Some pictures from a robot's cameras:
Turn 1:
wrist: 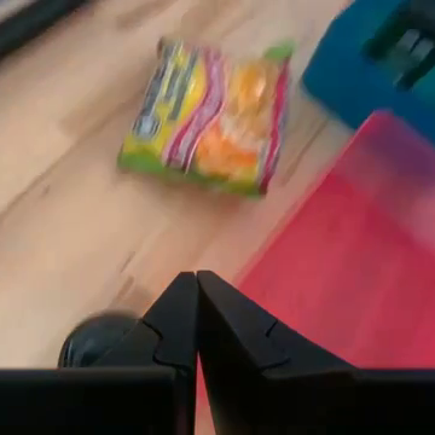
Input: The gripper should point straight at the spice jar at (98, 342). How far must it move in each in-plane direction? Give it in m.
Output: 0.038 to the left; 0.047 down
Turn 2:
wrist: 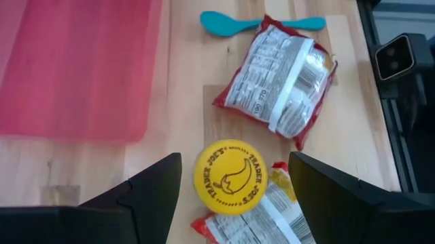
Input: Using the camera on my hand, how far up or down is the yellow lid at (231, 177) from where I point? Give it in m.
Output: 0.023 down
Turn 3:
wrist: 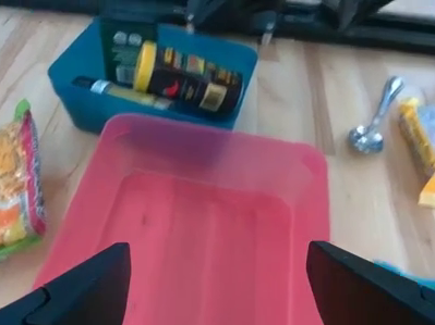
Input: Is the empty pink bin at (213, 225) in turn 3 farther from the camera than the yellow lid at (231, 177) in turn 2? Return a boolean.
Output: True
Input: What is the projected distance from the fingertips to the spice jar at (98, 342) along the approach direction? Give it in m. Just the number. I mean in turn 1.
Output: 0.039
